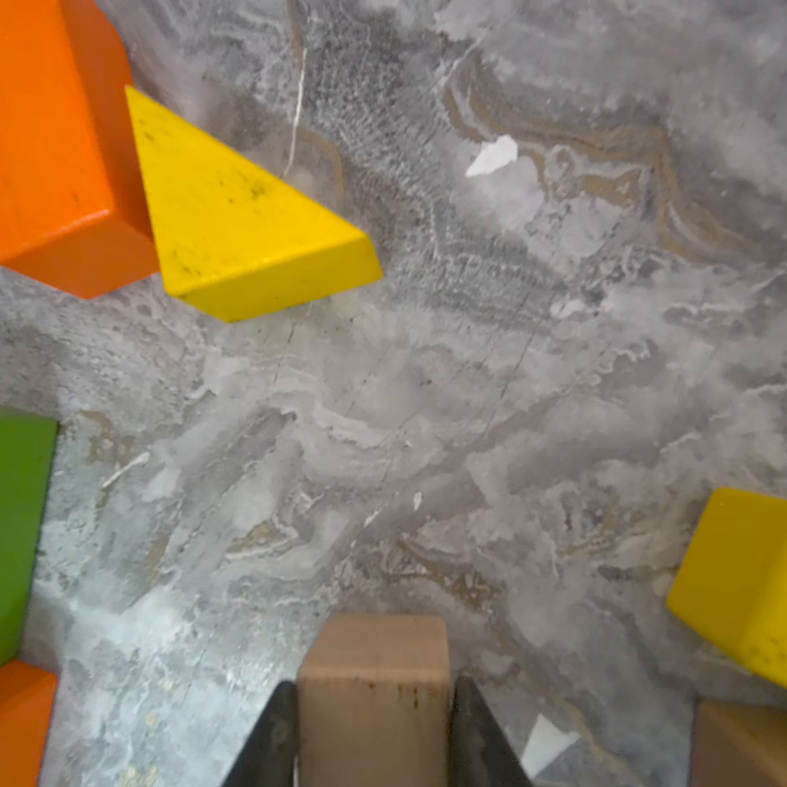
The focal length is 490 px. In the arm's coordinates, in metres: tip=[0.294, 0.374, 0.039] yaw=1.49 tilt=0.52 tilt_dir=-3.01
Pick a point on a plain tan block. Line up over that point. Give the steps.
Plain tan block: at (375, 671)
Where the gripper would land: (382, 709)
Gap right in the image ≈ 0.000 m
Gap up in the image ≈ 0.012 m
Image right, in the arm's axes = (cos(yaw), sin(yaw)) = (cos(1.49), sin(1.49)) = (0.081, 0.997)
Image up, in the arm's axes = (-sin(yaw), cos(yaw)) = (-0.997, 0.081)
Move = gap right · image right + gap up · image up = 0.000 · (0.081, 0.997) + 0.012 · (-0.997, 0.081) = (-0.012, 0.001) m
New position = tip + move = (0.294, 0.374) + (-0.012, 0.001) = (0.282, 0.375) m
Distance to move = √((-0.012)² + 0.001²) = 0.012 m
Already lined up (within 0.02 m)? 0.012 < 0.02, so yes
